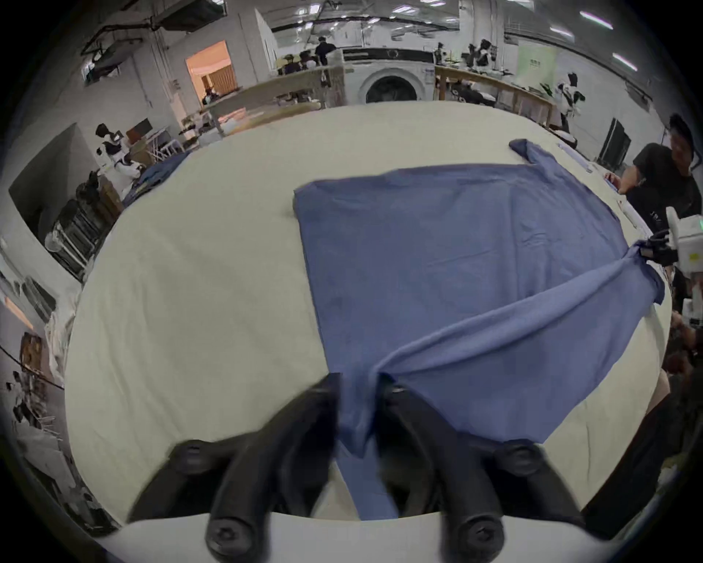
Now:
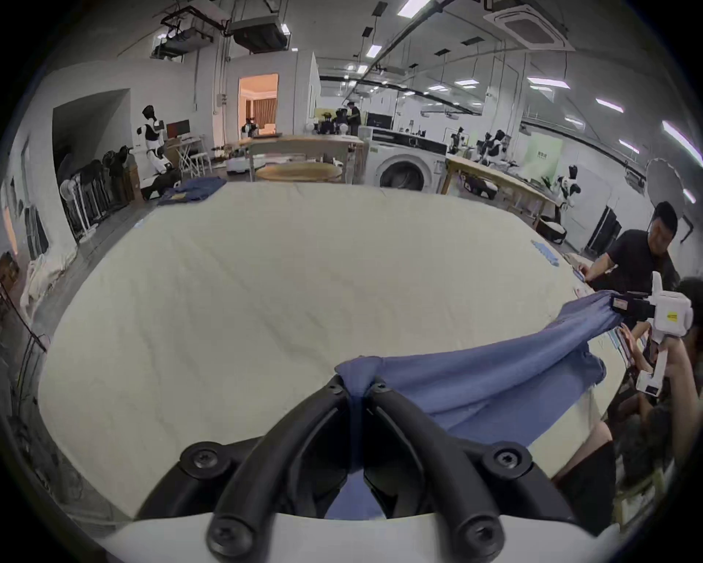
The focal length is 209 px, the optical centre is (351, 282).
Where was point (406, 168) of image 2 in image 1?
[393, 86]
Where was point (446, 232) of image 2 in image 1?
[465, 134]
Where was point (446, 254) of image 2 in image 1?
[476, 157]
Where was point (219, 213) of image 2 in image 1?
[181, 185]
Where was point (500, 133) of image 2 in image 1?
[485, 42]
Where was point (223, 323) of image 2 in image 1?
[186, 327]
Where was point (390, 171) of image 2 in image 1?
[375, 92]
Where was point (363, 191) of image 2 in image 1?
[348, 110]
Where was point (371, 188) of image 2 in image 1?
[358, 106]
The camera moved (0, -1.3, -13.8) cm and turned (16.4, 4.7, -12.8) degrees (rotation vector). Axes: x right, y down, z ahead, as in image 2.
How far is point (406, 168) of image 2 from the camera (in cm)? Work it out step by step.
Same point in image 1: (393, 86)
Lens distortion: too large to triangulate
Estimated depth ~ 133.8 cm
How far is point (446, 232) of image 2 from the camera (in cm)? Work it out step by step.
Same point in image 1: (465, 134)
Lens distortion: too large to triangulate
Estimated depth ~ 63.4 cm
